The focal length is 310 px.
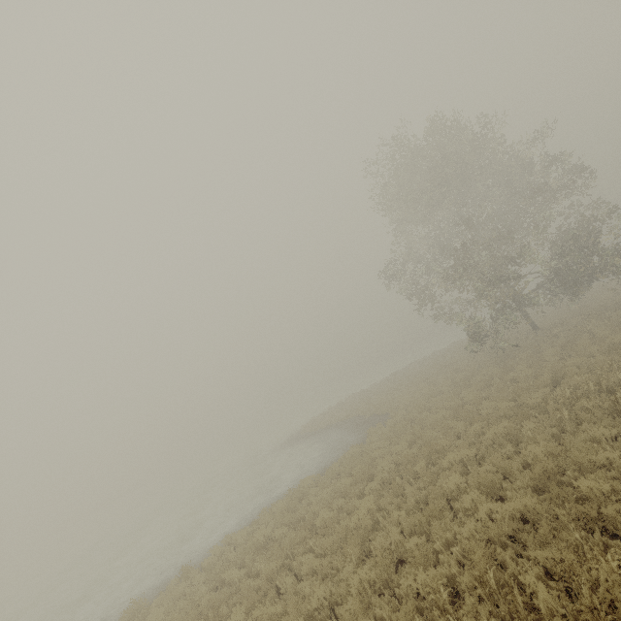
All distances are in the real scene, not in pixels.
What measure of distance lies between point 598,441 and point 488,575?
516 centimetres

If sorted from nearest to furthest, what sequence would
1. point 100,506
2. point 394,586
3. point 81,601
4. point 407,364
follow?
point 394,586 < point 81,601 < point 407,364 < point 100,506

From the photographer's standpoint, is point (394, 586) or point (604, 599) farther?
point (394, 586)

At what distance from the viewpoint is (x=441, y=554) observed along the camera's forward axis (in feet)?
23.6

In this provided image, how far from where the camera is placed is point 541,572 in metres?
5.32

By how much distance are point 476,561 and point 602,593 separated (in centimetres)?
182

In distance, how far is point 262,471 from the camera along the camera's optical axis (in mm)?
24734

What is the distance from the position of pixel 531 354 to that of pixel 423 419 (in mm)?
7875

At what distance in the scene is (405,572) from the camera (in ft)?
22.0

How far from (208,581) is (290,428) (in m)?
31.7

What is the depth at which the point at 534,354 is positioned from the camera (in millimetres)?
18391

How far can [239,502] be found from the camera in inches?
769

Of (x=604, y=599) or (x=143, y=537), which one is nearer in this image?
(x=604, y=599)

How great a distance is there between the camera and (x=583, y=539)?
5551mm

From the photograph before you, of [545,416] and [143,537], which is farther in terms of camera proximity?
[143,537]

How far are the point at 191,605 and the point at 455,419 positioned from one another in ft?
39.5

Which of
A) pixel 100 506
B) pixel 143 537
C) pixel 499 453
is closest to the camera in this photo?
pixel 499 453

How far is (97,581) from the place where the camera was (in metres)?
17.9

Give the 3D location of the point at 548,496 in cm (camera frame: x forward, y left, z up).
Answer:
(662, -508, -396)

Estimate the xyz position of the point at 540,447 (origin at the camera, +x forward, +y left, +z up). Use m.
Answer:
(8.26, -6.13, -3.65)

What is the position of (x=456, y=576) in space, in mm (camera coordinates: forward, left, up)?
(6199, -2916, -5318)

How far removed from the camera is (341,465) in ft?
54.7

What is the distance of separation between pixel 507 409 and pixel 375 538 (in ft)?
23.7
